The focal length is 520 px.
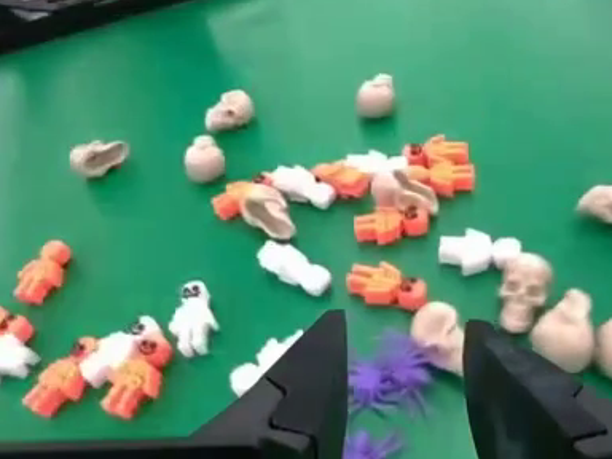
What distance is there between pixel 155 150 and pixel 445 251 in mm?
208

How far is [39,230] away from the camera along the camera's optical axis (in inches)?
12.39

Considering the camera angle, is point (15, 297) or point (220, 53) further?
point (220, 53)

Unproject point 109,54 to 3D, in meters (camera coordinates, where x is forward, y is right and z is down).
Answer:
(0.466, -0.166, -0.148)

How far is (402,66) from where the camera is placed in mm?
357

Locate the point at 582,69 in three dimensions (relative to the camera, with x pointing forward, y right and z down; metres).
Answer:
(0.314, 0.174, -0.101)

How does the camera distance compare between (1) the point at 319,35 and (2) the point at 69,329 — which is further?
(1) the point at 319,35

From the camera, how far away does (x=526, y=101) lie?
302 mm

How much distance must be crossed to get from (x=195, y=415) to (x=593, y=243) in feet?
0.615

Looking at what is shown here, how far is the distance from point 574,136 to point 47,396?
0.939 feet

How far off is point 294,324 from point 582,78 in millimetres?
234

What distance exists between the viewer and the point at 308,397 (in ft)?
0.228

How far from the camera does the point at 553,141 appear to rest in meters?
0.273

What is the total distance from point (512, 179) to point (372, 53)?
0.543ft

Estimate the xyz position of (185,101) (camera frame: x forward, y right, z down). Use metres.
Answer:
(0.382, -0.084, -0.091)

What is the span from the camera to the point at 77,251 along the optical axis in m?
0.294

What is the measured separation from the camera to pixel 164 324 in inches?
9.68

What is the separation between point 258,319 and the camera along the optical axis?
235 millimetres

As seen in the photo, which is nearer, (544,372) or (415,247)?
(544,372)

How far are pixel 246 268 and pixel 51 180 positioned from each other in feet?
0.550

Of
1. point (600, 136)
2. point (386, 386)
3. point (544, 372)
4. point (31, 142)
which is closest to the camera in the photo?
point (544, 372)

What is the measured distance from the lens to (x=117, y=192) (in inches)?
12.78

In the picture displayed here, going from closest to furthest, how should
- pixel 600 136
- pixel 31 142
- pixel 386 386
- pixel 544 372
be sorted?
pixel 544 372, pixel 386 386, pixel 600 136, pixel 31 142
